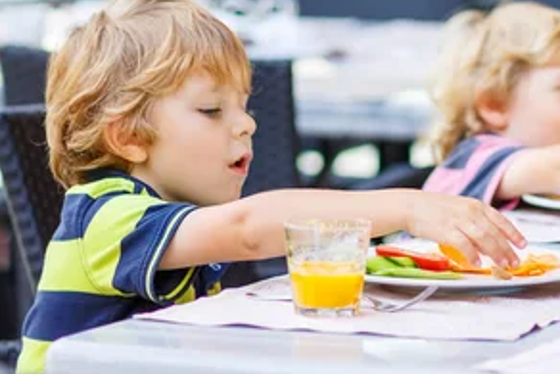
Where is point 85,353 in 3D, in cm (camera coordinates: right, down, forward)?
(-15, 13, 225)

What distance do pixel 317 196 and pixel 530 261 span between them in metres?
0.21

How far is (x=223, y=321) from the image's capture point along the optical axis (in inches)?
96.0

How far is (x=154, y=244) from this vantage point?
277 centimetres

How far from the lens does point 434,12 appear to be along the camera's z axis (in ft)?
25.4

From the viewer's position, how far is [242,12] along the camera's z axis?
246 inches

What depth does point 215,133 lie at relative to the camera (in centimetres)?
308

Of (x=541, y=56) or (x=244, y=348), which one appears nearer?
(x=244, y=348)

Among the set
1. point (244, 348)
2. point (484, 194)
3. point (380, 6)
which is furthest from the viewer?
point (380, 6)

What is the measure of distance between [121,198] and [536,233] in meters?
0.59

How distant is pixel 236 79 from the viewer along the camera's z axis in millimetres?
3116

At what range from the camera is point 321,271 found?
8.11 feet

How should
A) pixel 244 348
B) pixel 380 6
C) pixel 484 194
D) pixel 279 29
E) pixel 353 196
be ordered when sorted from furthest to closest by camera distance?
pixel 380 6 > pixel 279 29 > pixel 484 194 > pixel 353 196 > pixel 244 348

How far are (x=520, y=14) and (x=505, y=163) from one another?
524 mm

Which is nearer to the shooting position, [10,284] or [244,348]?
[244,348]

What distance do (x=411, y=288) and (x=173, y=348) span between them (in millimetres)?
463

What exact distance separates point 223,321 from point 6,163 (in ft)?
3.54

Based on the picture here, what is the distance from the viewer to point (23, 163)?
138 inches

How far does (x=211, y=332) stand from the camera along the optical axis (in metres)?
2.38

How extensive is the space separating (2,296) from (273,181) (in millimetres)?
882

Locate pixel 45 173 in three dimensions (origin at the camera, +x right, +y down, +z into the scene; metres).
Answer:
(-0.28, -0.02, 3.53)

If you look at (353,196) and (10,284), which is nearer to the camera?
(353,196)

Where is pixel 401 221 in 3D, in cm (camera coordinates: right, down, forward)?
(11, 3, 266)
